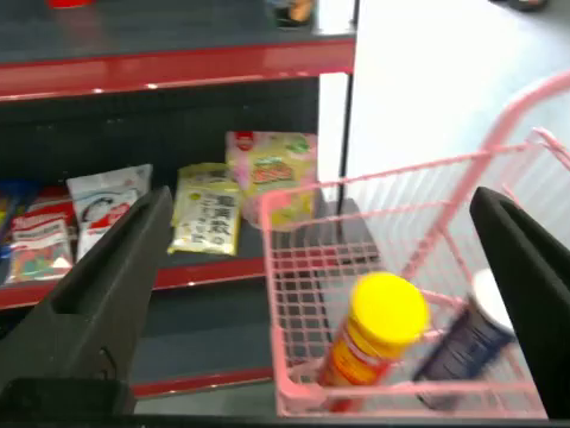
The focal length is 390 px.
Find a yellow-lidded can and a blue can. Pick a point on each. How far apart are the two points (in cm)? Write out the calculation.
Yellow-lidded can: at (384, 326), depth ≈ 32.8 cm
Blue can: at (479, 334), depth ≈ 36.8 cm
Offset across the image ≈ 10.2 cm
Depth offset = 36.8 - 32.8 = 4.0 cm
Distance = sqrt(offset across the image^2 + depth offset^2) = sqrt(10.2^2 + 4.0^2) = 11.0 cm
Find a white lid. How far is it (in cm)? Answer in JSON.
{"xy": [487, 296], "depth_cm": 35.1}
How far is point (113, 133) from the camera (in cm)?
86.3
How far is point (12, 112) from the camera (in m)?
0.797
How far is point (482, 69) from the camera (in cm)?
231.4
